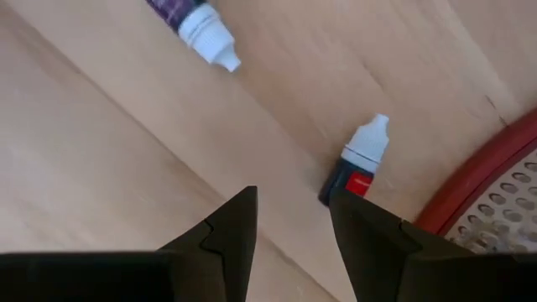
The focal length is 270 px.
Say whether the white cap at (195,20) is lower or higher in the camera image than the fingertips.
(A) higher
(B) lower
A
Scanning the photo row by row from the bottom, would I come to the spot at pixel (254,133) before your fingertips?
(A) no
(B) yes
A
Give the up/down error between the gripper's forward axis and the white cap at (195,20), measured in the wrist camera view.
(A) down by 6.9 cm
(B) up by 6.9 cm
B
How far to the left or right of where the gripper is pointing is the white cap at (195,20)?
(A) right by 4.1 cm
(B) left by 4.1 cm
B
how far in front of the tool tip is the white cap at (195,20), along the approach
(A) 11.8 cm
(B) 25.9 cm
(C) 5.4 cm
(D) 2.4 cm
D
